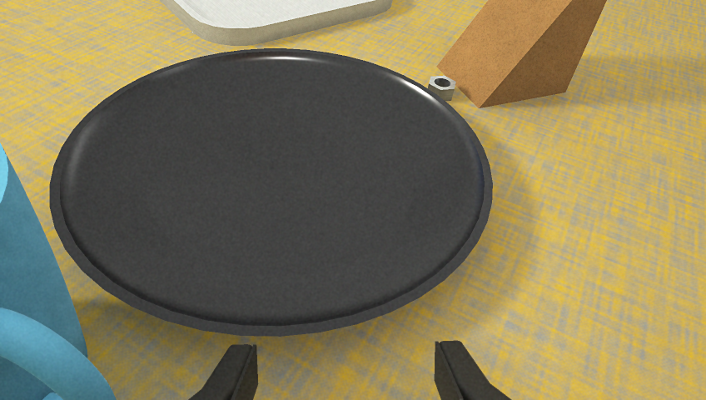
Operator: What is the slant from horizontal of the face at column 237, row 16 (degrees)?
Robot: 0
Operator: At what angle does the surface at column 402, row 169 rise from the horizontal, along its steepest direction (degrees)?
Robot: 0
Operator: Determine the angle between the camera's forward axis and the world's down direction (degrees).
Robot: 46
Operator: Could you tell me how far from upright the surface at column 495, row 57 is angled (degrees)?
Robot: 34
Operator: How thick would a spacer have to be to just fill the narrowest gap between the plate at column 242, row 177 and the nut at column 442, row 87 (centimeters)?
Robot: 2.1
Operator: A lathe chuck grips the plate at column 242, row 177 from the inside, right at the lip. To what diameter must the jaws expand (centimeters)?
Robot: 22.8
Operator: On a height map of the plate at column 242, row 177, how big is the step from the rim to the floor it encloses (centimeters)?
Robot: 1.7
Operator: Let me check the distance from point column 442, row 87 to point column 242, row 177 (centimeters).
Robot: 16.5
